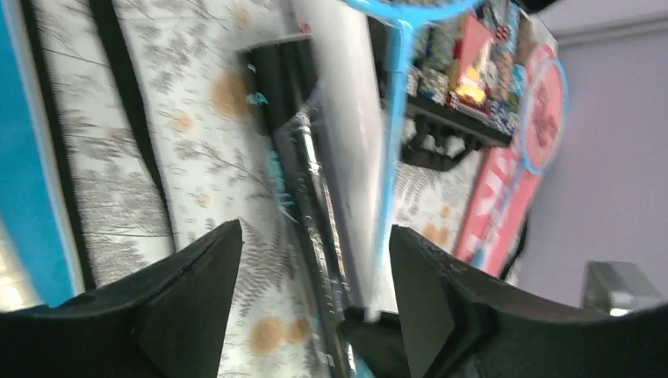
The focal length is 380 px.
Q: Distance of the point at (651, 9) relative to the point at (282, 60) (cm)? Leave out the unit.
A: 79.3
Q: Now determine: the point at (282, 60) or the point at (511, 56), which is farther from the camera?
A: point at (511, 56)
Q: Could you estimate how far the point at (651, 9) is from the camera (cm)? Leave out the unit.
A: 71.1
Q: Can you estimate how far the point at (202, 303) is from the point at (39, 260) (cm)? Leave out the unit.
A: 20.7
Q: Please tell me whether the point at (202, 303) or the point at (31, 296) is farther from the camera.
A: point at (31, 296)
Q: Could you figure out which of the point at (39, 260) and the point at (303, 217) is farther away?
A: point at (303, 217)
